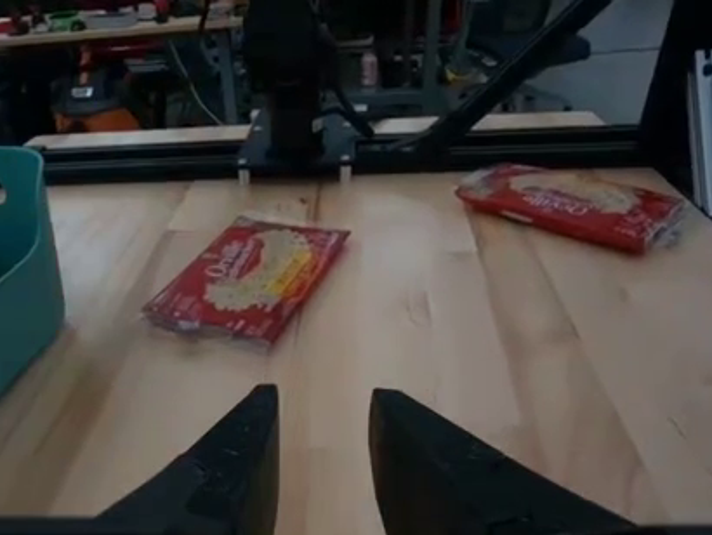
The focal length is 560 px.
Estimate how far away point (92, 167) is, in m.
0.624
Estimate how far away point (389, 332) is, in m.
0.373
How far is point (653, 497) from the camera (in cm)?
26.0
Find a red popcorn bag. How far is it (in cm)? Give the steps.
Position in the image: (599, 211)
Edges: (466, 175), (676, 231)
Size in the image = √((676 − 466)² + (231 − 175)²) = 217 px
Real size ≈ 17.7 cm
Distance = focal length × real size / size in the image = 560 × 17.7 / 217 = 45.7 cm
